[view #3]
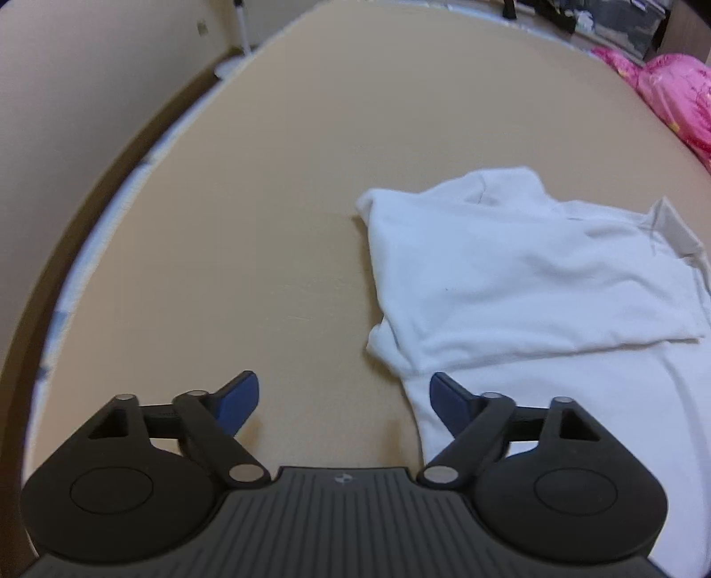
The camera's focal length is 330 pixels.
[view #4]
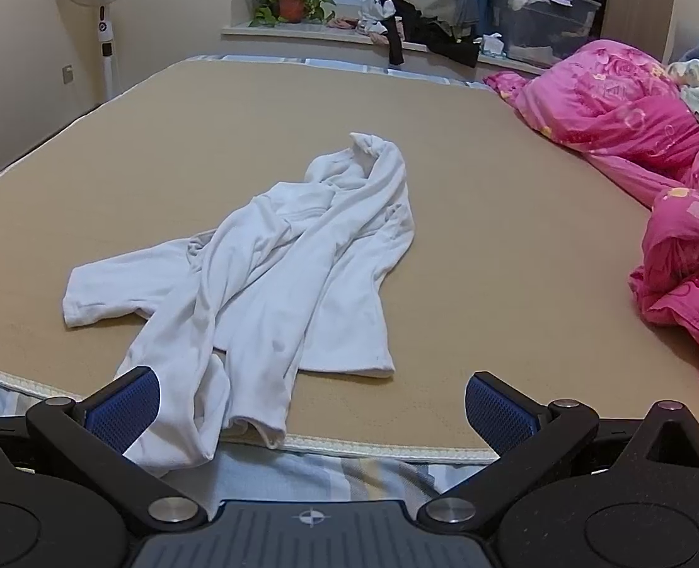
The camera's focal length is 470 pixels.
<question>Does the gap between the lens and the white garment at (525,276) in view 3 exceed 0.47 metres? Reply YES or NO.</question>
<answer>NO.</answer>
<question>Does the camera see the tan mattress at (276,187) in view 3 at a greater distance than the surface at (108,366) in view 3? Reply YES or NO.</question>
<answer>YES.</answer>
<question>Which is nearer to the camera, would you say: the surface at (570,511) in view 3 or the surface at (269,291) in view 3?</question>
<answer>The surface at (570,511) in view 3 is closer to the camera.</answer>
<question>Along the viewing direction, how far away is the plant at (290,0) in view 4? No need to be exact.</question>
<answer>It's roughly 2.11 metres from the lens.</answer>
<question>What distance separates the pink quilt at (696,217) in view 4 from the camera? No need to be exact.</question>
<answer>0.52 metres or so.</answer>
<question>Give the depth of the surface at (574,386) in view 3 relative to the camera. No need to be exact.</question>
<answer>The surface at (574,386) in view 3 sits about 0.19 metres away.</answer>
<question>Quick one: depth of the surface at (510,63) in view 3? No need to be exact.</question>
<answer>Approximately 0.52 metres.</answer>
